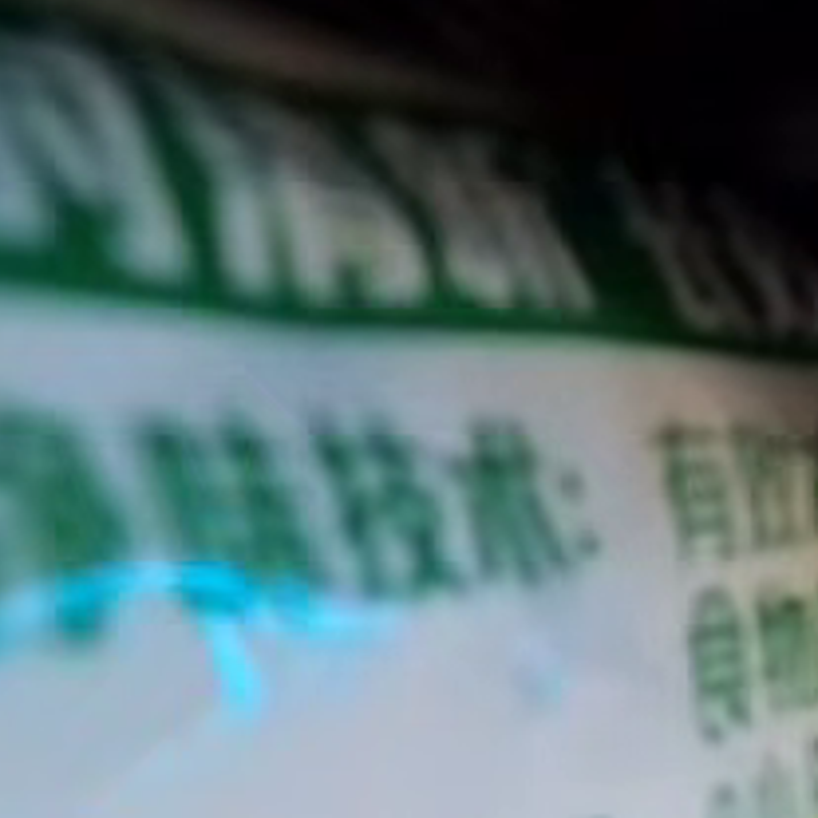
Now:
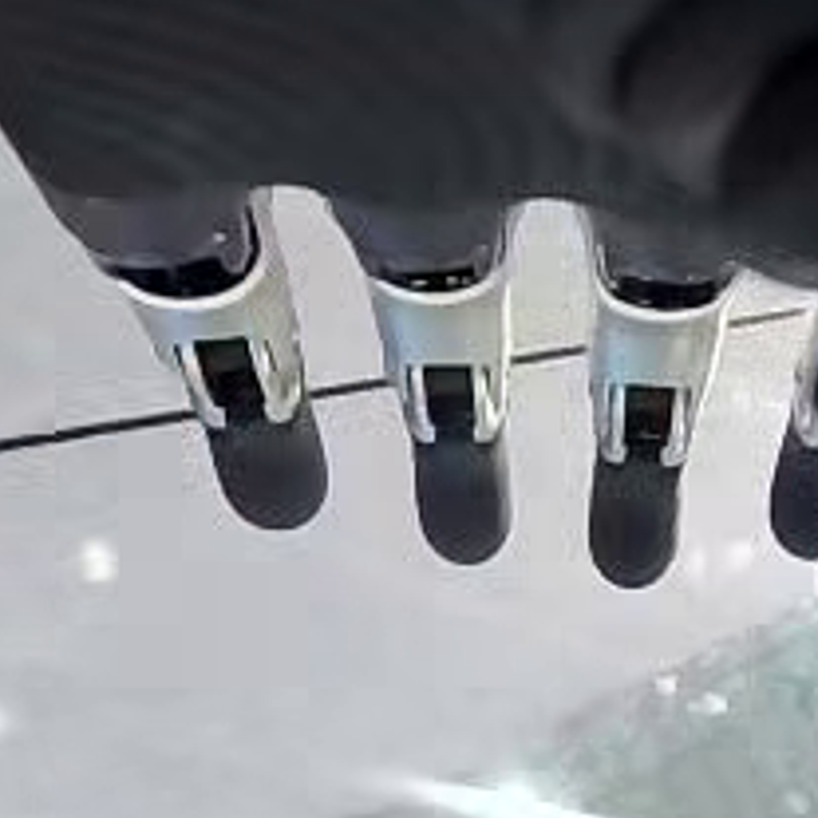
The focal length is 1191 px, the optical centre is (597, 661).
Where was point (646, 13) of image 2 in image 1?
on the gripper
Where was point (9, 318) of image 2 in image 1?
hidden
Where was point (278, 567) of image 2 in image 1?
hidden
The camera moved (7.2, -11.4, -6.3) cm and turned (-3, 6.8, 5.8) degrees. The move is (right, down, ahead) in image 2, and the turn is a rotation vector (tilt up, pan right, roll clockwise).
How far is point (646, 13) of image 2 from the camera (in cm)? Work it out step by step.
Match in image 1: it moves with the camera, so can't triangulate
Estimated depth ≈ 6.0 cm
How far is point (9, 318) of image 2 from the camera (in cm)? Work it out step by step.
Match in image 1: hidden, so can't triangulate
Estimated depth ≈ 50.7 cm
